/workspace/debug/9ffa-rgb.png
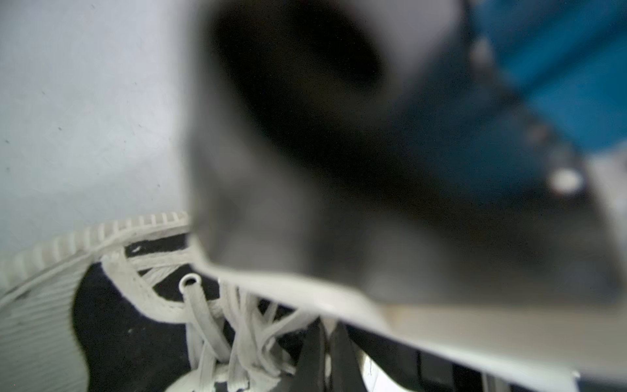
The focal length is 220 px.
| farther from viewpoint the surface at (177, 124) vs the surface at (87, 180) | the surface at (177, 124) |
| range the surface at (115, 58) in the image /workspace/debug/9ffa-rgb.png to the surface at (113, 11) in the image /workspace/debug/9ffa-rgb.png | 3 cm |
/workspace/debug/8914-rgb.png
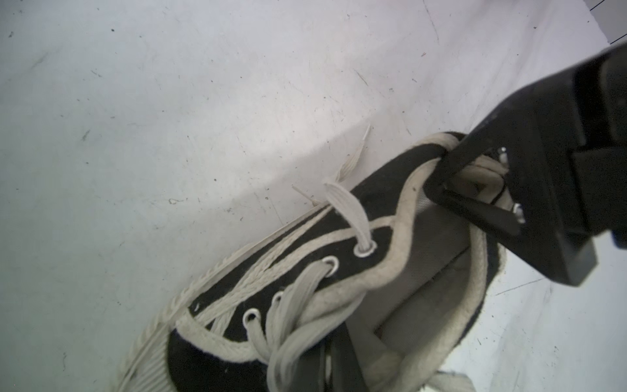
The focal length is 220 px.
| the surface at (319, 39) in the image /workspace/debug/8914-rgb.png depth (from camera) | 18 cm |
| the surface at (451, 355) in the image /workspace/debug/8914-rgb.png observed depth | 16 cm |
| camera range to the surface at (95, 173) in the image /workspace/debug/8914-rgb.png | 13 cm |
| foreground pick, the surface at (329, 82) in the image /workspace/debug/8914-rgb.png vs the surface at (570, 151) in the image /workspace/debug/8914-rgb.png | the surface at (570, 151) in the image /workspace/debug/8914-rgb.png |
